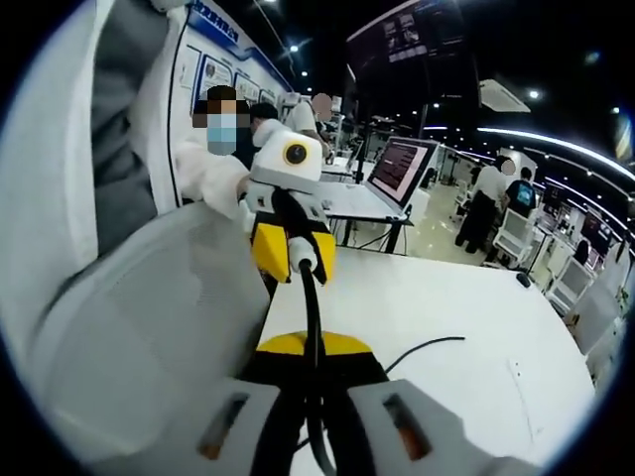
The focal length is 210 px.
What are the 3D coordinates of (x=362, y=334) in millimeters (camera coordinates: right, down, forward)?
(88, 185, 372)

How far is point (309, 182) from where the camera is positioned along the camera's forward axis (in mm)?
230

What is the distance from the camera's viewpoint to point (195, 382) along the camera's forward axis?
20.9 centimetres

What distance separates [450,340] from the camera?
1.165 feet

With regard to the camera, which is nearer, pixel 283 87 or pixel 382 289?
pixel 382 289

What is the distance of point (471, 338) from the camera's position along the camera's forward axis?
1.167 ft

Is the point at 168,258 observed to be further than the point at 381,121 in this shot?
No

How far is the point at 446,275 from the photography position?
1.966 feet

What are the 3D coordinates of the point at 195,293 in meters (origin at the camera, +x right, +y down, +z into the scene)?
(-0.174, 0.077, 0.258)

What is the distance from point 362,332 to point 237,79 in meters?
3.033

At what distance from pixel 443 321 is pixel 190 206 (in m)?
0.567

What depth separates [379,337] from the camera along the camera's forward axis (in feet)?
1.200

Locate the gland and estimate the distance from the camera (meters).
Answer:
(300, 256), 0.148 meters

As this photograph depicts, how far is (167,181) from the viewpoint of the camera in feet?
0.817

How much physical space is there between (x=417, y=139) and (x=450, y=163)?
5604mm

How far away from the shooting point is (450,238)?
308.0cm

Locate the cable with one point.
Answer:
(313, 308)

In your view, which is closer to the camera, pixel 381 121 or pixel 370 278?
pixel 370 278

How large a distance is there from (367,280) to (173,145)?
0.528m
